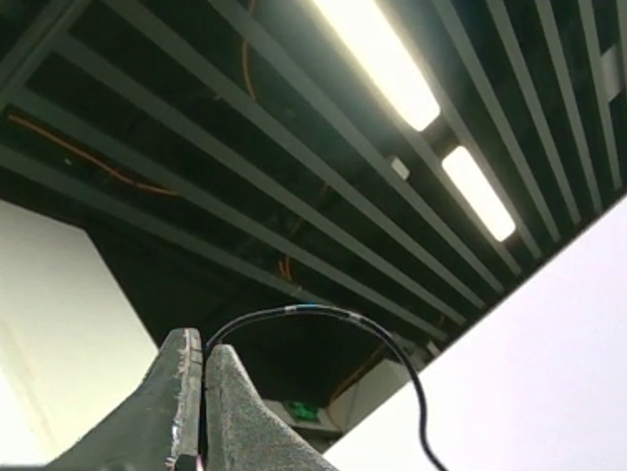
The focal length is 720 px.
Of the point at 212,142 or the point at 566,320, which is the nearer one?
the point at 566,320

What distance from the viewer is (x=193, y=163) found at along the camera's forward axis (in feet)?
7.413

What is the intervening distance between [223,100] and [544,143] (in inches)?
74.01

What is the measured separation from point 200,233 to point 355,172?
0.662 metres

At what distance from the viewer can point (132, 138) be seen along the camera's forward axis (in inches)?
78.19

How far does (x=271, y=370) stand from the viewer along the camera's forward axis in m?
3.607

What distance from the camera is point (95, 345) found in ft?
4.949

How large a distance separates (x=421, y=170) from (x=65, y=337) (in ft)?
6.192

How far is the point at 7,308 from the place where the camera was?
4.392 feet

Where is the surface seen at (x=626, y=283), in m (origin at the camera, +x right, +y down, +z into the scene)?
(0.287, 0.046, 0.715)

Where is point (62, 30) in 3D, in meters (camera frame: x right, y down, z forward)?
(-0.514, -0.418, 1.421)

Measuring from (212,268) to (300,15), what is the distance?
1.081m

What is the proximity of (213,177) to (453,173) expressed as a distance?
1161 mm

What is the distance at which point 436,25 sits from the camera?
2.401m

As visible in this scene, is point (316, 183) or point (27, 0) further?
point (316, 183)

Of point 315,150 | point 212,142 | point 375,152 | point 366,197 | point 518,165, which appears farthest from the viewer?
point 518,165

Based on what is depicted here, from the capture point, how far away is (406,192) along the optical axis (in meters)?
3.003

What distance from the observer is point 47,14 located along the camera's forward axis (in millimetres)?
1390

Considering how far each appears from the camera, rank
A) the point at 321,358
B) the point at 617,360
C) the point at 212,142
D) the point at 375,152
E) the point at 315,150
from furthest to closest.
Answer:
the point at 321,358 → the point at 375,152 → the point at 315,150 → the point at 212,142 → the point at 617,360

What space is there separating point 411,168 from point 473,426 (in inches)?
90.50

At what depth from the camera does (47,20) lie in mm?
1395

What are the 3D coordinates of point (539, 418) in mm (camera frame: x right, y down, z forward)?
(210, 174, 708)

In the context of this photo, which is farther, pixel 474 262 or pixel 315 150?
pixel 474 262
